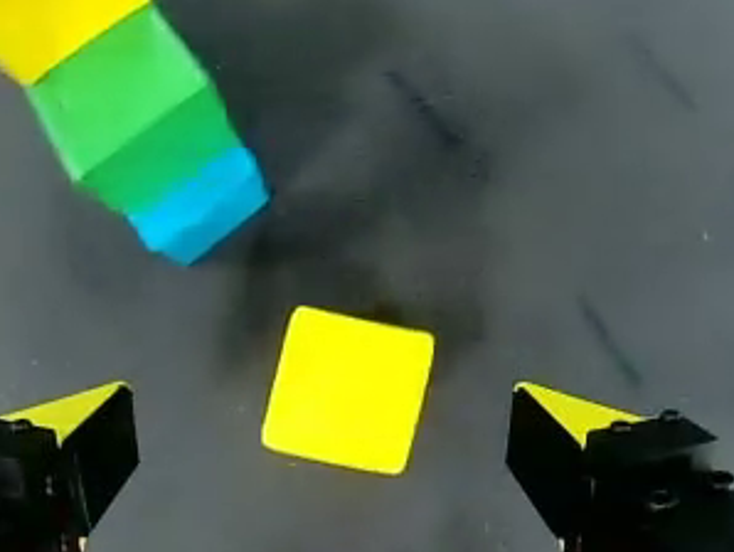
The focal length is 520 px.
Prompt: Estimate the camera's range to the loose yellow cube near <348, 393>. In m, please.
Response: About 0.104 m

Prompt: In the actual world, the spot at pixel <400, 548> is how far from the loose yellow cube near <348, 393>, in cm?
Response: About 5.8 cm

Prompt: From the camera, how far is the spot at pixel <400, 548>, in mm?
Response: About 128 mm

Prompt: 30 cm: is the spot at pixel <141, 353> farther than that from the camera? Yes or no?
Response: No

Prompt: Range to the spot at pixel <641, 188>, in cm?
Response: About 14.6 cm

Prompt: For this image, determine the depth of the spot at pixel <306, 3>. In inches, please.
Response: About 5.8 in

